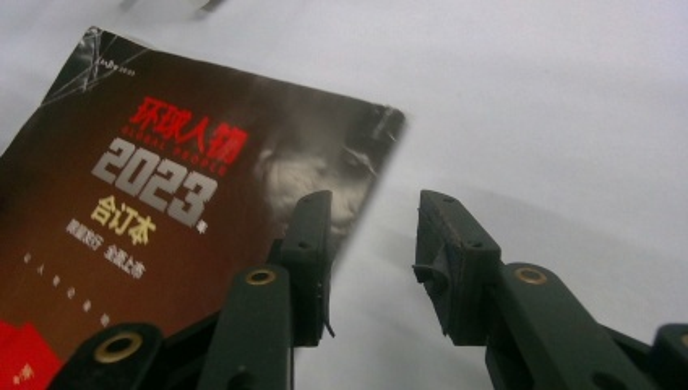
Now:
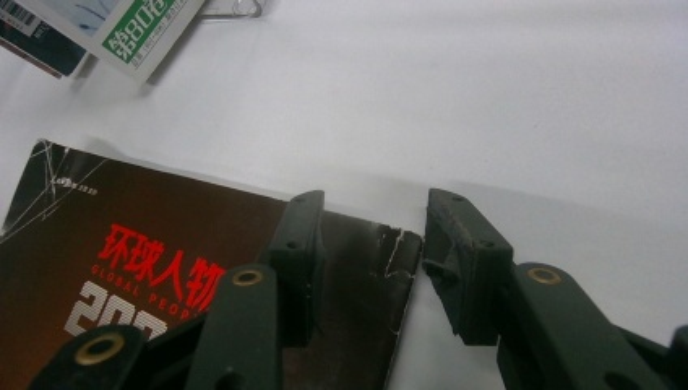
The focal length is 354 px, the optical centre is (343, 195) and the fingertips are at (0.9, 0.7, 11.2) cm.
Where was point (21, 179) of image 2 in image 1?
[70, 58]
